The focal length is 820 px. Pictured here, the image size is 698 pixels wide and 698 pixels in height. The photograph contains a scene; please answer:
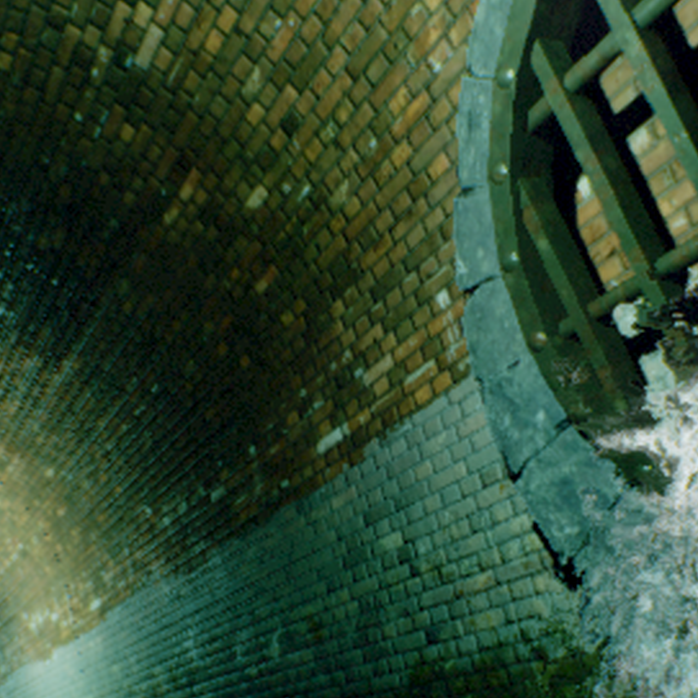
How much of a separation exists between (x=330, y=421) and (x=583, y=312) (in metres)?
2.29

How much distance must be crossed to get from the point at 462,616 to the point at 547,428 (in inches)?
50.3

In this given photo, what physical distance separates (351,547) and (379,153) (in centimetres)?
221

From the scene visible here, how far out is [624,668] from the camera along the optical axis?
3179 mm

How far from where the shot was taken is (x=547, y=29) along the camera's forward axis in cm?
305

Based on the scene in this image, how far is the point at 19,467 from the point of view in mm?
9098

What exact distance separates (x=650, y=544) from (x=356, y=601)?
2326 millimetres

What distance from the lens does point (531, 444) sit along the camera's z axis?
331cm

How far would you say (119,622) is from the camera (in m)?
8.05

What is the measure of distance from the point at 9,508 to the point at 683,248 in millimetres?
9198

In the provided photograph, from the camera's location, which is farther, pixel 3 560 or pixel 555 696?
pixel 3 560

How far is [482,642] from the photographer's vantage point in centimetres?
385

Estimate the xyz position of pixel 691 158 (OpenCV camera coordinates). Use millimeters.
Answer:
(1064, -565, 2656)

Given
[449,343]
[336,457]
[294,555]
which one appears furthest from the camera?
[294,555]

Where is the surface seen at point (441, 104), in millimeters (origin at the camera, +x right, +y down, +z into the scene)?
(439, -1101, 4070)

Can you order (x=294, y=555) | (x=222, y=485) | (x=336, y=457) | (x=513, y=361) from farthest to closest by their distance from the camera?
(x=222, y=485) > (x=294, y=555) > (x=336, y=457) > (x=513, y=361)

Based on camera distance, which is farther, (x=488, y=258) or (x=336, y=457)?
(x=336, y=457)

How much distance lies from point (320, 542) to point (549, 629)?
1905 mm

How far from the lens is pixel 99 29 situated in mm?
4792

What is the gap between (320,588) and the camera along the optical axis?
5062mm

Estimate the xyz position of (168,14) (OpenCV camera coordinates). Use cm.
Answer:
(-93, -168, 462)

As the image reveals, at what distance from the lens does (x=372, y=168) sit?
448 centimetres

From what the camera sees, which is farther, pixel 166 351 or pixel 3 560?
pixel 3 560
